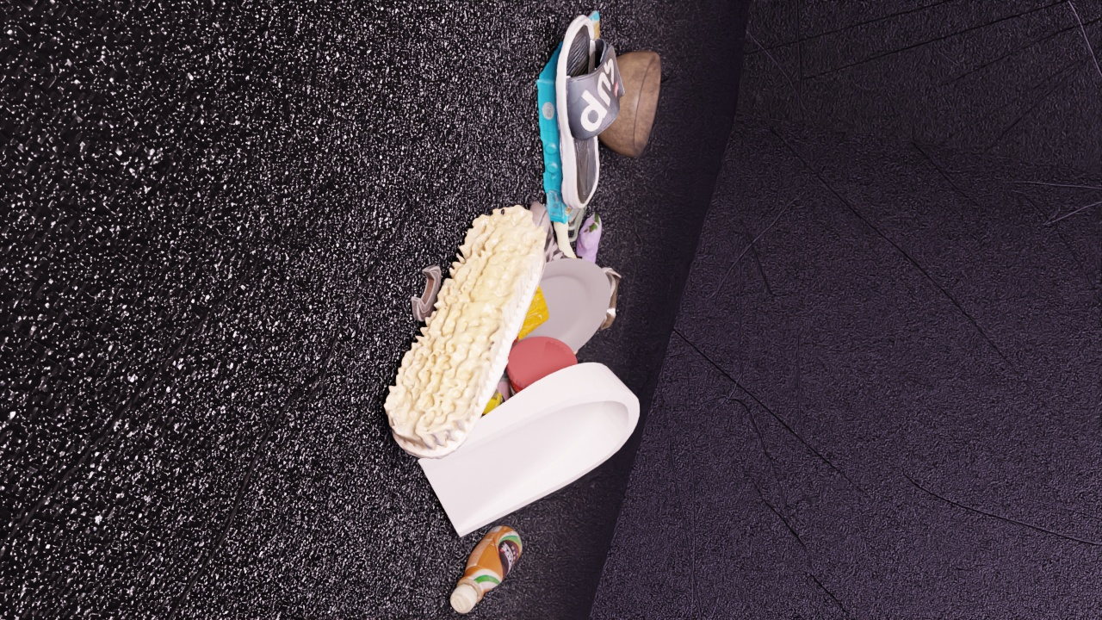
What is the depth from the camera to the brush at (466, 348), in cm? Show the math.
Edge pixels: (518, 206), (415, 456)
True size across the line of sight ≈ 26.1 cm
Size in pixels = √((518 - 415)² + (456 - 206)²) = 270 px
Focal length ≈ 790 px
Depth = focal length × true size / size in pixels = 790 × 26.1 / 270 = 76.4 cm
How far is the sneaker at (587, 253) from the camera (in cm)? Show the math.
Edge pixels: (572, 214), (610, 325)
True size across the line of sight ≈ 15.4 cm
Size in pixels = √((610 - 572)² + (325 - 214)²) = 117 px
Depth = focal length × true size / size in pixels = 790 × 15.4 / 117 = 104.0 cm
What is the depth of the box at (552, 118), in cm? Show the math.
Edge pixels: (591, 13), (560, 222)
True size across the line of sight ≈ 28.2 cm
Size in pixels = √((591 - 560)² + (222 - 13)²) = 211 px
Depth = focal length × true size / size in pixels = 790 × 28.2 / 211 = 105.6 cm
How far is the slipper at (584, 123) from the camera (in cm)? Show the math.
Edge pixels: (578, 15), (586, 206)
True size across the line of sight ≈ 23.2 cm
Size in pixels = √((586 - 578)² + (206 - 15)²) = 191 px
Depth = focal length × true size / size in pixels = 790 × 23.2 / 191 = 96.0 cm
